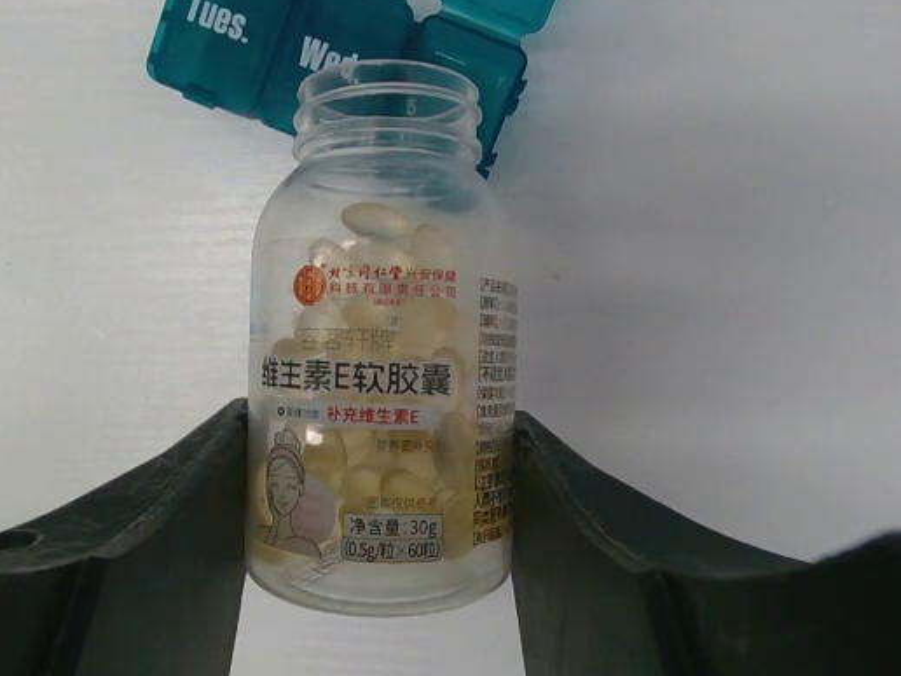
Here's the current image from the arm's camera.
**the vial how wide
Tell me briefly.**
Around 1.8 inches, I'd say.

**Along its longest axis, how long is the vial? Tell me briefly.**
3.6 inches.

